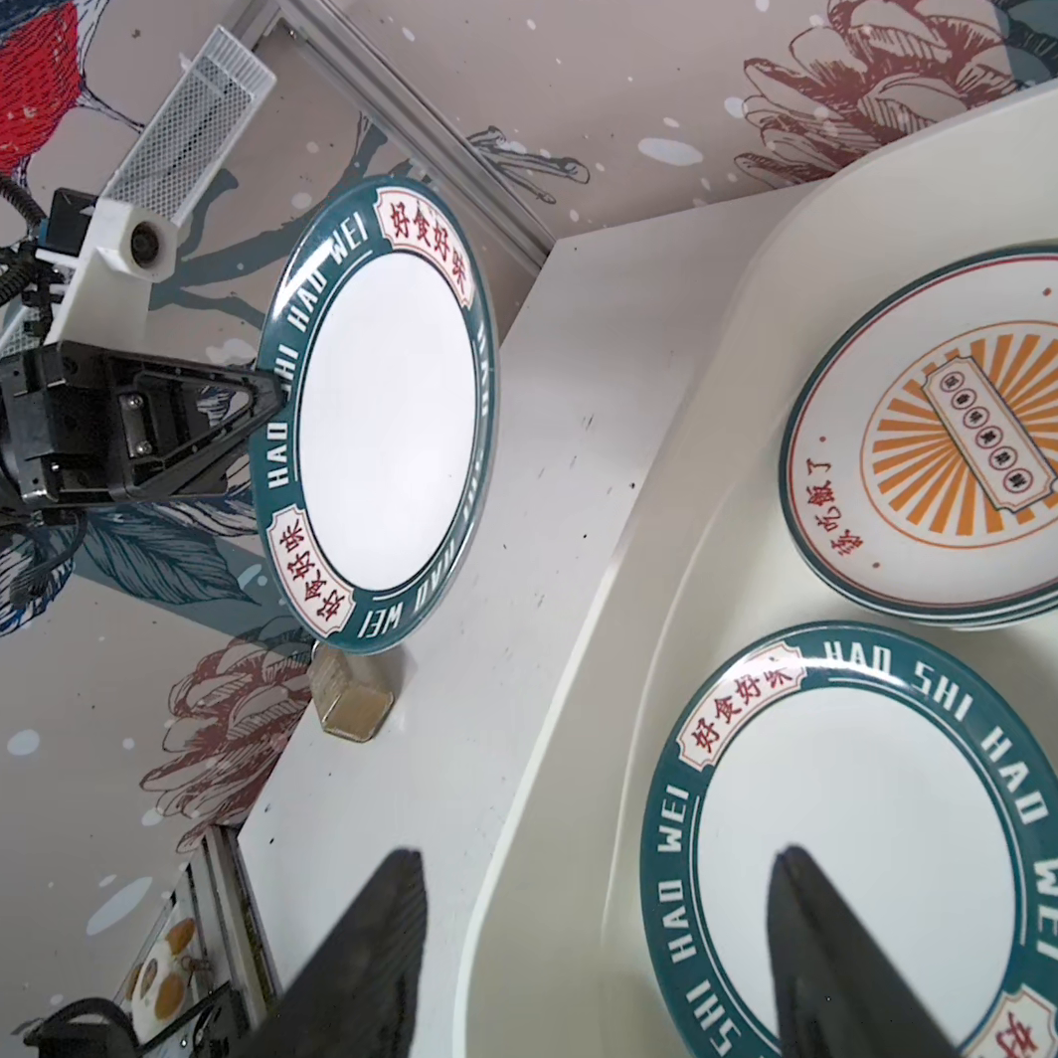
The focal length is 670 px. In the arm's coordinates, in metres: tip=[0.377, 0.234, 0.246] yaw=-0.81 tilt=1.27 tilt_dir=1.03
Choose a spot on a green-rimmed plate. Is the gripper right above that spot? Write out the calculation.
Green-rimmed plate: pixel (370, 462)
Going straight down, the gripper lands at: (1020, 1016)
Error right in the picture ≈ -0.146 m
Error up in the picture ≈ 0.177 m
Picture right, in the arm's axes = (cos(yaw), sin(yaw)) = (cos(-0.81), sin(-0.81)) = (0.689, -0.724)
Picture up, in the arm's axes = (-sin(yaw), cos(yaw)) = (0.724, 0.689)
Move = error right · picture right + error up · picture up = -0.146 · (0.689, -0.724) + 0.177 · (0.724, 0.689) = (0.028, 0.228) m
Target = tip + move = (0.377, 0.234) + (0.028, 0.228) = (0.405, 0.462) m
Distance to move = √(0.028² + 0.228²) = 0.230 m
Lined up (within 0.02 m)? 0.230 ≥ 0.02, so no
